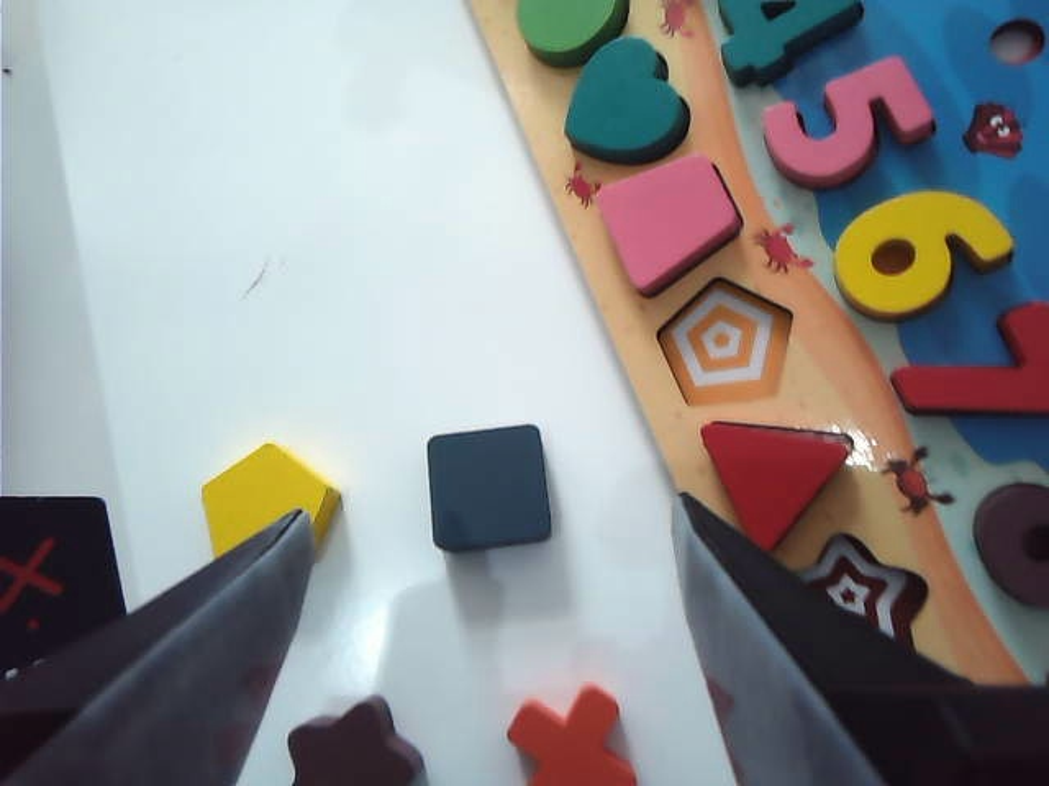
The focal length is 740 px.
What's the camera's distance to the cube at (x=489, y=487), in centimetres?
Depth: 20.2 centimetres.
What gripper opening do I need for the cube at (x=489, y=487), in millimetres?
Somewhere near 32 millimetres.
